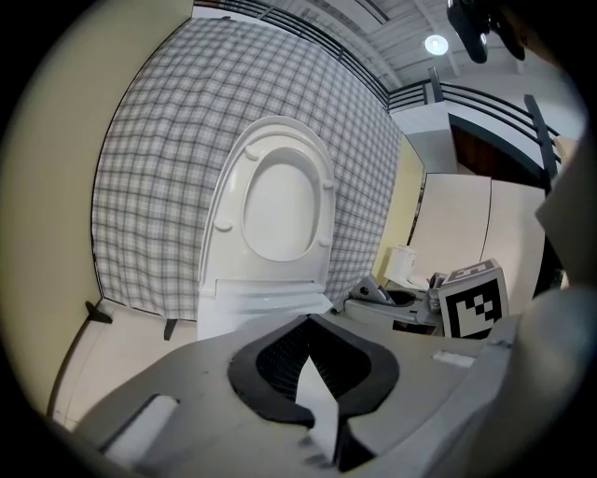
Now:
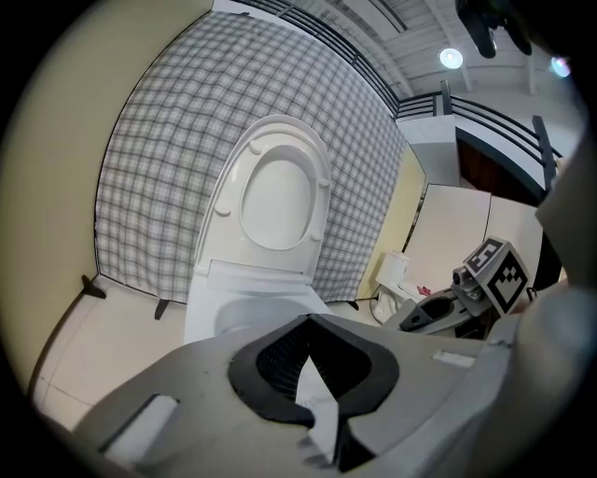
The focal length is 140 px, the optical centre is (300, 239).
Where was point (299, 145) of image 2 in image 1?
[298, 146]
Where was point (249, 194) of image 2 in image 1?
[250, 204]
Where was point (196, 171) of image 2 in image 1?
[190, 183]
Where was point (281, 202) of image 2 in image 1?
[284, 209]
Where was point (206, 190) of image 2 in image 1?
[203, 203]
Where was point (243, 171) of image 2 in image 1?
[241, 180]
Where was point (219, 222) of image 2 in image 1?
[220, 238]
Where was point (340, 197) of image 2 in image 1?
[346, 196]
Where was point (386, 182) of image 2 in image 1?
[386, 176]
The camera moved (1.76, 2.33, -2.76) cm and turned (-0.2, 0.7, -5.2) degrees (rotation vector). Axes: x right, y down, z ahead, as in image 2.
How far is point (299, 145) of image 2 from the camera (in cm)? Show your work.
In image 1: (298, 146)
Lens distortion: too large to triangulate
Depth ≈ 39.6 cm
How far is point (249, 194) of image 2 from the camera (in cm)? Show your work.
In image 1: (250, 204)
Lens distortion: small
Without the rotation = (250, 204) rotated by (0.2, -0.7, 5.2) degrees = (251, 199)
Shift in y = 199 - 194 = 5 px, too small to triangulate
Depth ≈ 40.0 cm
